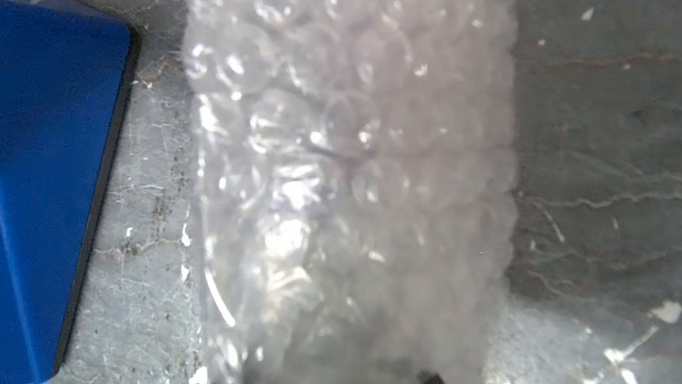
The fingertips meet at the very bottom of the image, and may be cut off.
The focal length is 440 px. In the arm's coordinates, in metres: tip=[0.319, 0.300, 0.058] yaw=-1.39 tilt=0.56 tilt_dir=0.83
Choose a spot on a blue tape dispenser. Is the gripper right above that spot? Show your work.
Blue tape dispenser: pixel (2, 144)
Going straight down, the gripper lands at: (338, 380)
Offset right in the picture ≈ -0.111 m
Offset up in the picture ≈ 0.044 m
Picture right, in the arm's axes = (cos(yaw), sin(yaw)) = (cos(-1.39), sin(-1.39)) = (0.180, -0.984)
Picture up, in the arm's axes = (-sin(yaw), cos(yaw)) = (0.984, 0.180)
Move = offset right × picture right + offset up × picture up = -0.111 × (0.180, -0.984) + 0.044 × (0.984, 0.180) = (0.023, 0.117) m
Target = tip + move = (0.319, 0.300) + (0.023, 0.117) = (0.342, 0.417) m
Length of the move = √(0.023² + 0.117²) = 0.119 m
Lined up (within 0.02 m)? 0.119 ≥ 0.02, so no
